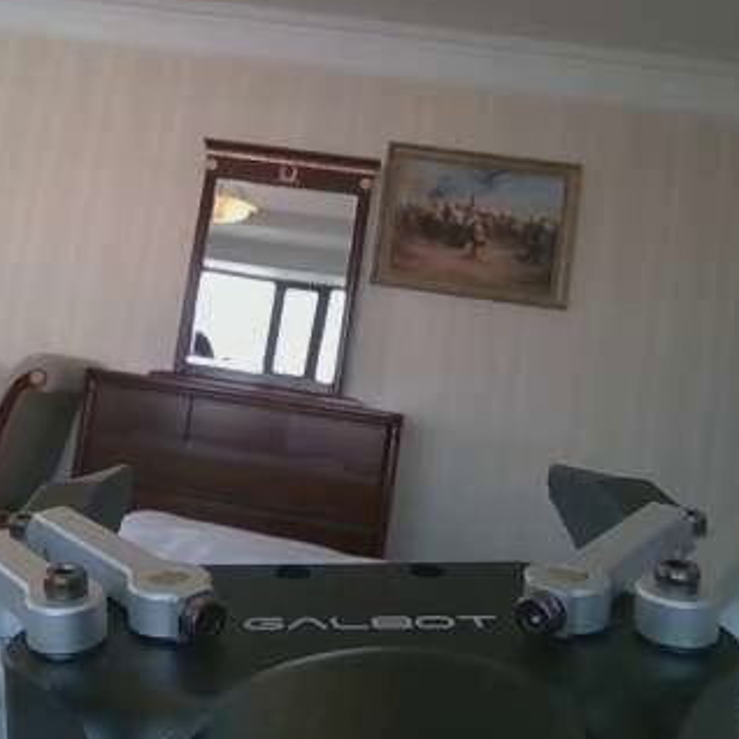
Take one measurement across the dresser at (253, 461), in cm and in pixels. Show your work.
Real size ~ 112.4 cm
Edge pixels: (80, 435), (392, 483)
Size in the image = sqrt((392 - 80)**2 + (483 - 435)**2) = 316 px
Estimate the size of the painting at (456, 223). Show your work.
Real size ~ 78.3 cm
Edge pixels: (381, 214), (573, 237)
Size in the image = sqrt((573 - 381)**2 + (237 - 214)**2) = 193 px
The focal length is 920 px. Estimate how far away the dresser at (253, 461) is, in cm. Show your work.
Distance = focal length * real size / size in the image = 920 * 112.4 / 316 = 327.2 cm
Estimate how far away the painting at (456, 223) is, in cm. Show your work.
Distance = focal length * real size / size in the image = 920 * 78.3 / 193 = 373.2 cm
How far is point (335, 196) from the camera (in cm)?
377.7
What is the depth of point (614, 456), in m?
3.58
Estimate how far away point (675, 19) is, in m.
3.43
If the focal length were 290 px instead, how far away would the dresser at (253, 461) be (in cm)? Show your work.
Distance = focal length * real size / size in the image = 290 * 112.4 / 316 = 103.2 cm
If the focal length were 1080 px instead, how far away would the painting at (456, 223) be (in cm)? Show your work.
Distance = focal length * real size / size in the image = 1080 * 78.3 / 193 = 438.2 cm
